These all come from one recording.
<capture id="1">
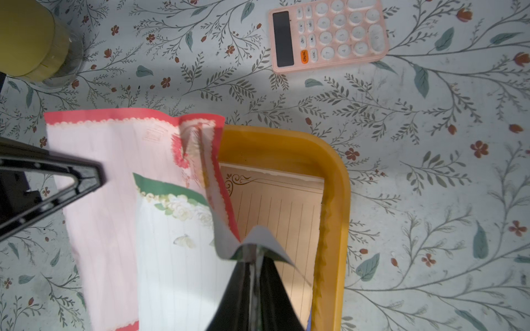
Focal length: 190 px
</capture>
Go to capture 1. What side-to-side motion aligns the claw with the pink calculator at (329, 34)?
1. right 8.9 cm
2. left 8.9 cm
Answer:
1
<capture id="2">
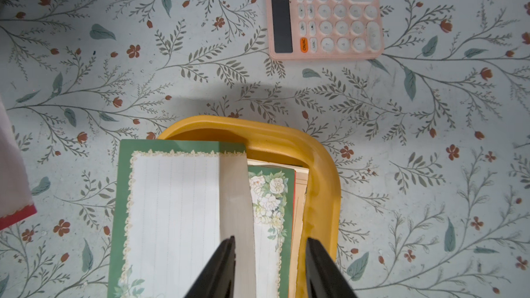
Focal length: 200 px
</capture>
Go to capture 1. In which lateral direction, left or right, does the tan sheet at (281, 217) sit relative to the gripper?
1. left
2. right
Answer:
2
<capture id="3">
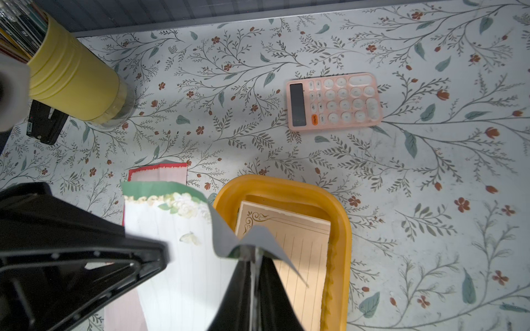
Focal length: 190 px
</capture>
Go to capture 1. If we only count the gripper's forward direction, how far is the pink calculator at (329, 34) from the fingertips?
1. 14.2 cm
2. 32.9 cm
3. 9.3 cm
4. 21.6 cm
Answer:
4
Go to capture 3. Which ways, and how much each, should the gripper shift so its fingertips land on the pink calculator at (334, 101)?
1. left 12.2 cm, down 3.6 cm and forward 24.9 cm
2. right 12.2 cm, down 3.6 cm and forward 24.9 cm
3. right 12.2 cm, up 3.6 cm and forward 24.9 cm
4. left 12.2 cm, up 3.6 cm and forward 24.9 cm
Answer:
3
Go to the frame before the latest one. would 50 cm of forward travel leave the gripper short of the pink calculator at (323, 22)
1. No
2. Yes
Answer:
1
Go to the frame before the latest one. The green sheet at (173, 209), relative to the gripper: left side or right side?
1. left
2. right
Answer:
1
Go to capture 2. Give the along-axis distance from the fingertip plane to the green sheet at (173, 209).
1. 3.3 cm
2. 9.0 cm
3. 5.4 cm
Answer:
3
